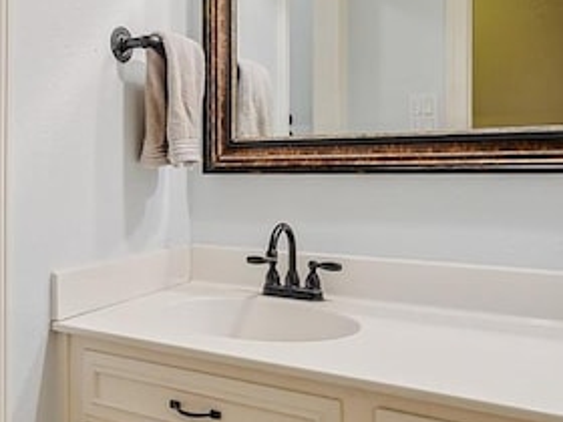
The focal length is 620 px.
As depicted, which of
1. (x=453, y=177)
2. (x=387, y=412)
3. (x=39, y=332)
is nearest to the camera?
(x=387, y=412)

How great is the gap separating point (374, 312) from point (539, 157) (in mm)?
469

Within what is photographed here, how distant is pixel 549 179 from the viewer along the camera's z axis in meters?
1.42

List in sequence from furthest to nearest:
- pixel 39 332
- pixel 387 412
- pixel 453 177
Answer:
pixel 453 177 > pixel 39 332 > pixel 387 412

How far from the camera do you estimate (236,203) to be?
1.70 meters

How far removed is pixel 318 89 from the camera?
5.29 ft

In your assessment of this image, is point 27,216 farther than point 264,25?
No

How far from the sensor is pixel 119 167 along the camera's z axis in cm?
144

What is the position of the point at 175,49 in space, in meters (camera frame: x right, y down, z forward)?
(-0.25, -0.38, 1.43)

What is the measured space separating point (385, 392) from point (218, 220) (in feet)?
2.72

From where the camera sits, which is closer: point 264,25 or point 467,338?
point 467,338

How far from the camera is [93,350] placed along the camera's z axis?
1218 mm

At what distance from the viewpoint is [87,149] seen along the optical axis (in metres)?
1.32

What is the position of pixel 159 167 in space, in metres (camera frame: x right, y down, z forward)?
(-0.32, -0.11, 1.55)

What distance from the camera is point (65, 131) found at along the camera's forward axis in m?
1.25

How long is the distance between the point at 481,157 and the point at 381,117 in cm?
24

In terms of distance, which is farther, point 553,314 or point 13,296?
point 553,314

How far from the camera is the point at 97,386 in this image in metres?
1.22

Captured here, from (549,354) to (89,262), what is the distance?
0.90 m

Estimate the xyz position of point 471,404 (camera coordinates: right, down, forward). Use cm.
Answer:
(25, 26, 95)

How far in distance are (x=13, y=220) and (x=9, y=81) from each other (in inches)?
10.5

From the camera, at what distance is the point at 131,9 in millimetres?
1459

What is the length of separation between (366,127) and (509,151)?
309 mm
